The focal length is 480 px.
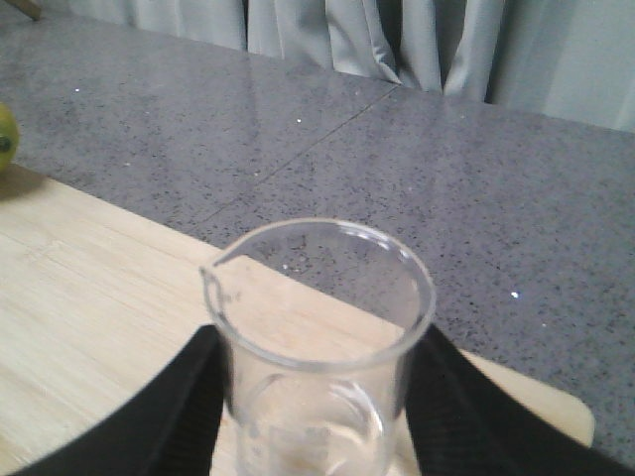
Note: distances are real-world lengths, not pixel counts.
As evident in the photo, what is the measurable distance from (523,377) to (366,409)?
8.8 cm

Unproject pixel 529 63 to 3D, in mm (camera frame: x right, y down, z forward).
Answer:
(189, -149, 447)

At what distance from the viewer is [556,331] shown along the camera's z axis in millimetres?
224

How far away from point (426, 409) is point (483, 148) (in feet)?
1.03

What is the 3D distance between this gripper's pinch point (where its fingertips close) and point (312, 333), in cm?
3.5

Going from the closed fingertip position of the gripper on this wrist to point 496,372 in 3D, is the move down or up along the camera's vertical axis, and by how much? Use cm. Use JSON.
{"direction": "down", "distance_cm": 2.2}

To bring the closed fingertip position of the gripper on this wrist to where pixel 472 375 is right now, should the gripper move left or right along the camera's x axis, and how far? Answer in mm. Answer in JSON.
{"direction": "right", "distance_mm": 27}

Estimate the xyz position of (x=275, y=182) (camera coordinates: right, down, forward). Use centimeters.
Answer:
(-3.1, -3.0, 33.0)

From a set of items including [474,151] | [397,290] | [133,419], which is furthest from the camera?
[474,151]

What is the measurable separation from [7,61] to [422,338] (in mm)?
590

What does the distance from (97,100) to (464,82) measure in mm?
337

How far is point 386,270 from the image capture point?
0.12 metres

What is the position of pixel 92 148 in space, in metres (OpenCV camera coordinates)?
(-0.171, -0.059, 0.366)

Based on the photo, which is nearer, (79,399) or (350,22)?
(79,399)

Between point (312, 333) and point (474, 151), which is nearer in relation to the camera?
point (312, 333)

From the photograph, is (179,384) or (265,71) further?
(265,71)

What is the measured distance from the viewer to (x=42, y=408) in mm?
167

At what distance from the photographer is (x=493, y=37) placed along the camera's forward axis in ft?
1.41

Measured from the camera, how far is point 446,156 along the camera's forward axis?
1.204 feet

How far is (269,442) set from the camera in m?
0.12

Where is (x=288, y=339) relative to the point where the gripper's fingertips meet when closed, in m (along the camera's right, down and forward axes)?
(-0.011, 0.003, 0.032)

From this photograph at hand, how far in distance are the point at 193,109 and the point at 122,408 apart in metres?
0.39

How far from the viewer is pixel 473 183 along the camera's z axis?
13.14 inches

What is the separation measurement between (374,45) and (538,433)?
0.46 metres

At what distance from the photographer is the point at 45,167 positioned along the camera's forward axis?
0.34 m

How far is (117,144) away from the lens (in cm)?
37.2

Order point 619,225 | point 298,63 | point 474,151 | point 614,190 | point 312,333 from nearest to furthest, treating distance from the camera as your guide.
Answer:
point 312,333
point 619,225
point 614,190
point 474,151
point 298,63
